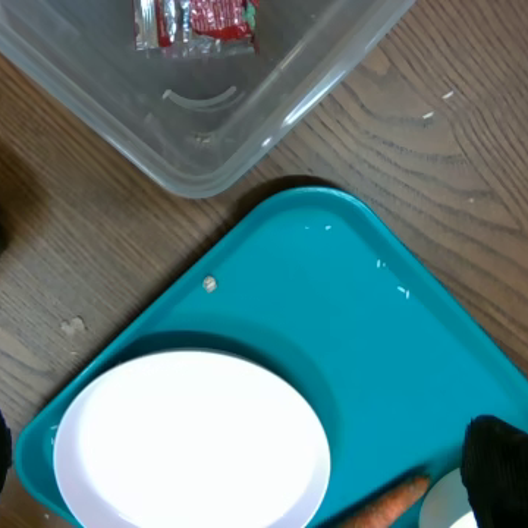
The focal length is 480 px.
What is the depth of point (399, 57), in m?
0.261
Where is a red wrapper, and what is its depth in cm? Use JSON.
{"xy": [195, 22], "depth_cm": 24.5}
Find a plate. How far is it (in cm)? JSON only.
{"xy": [194, 442], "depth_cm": 33.3}
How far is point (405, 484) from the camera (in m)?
0.344
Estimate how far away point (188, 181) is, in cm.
27.4
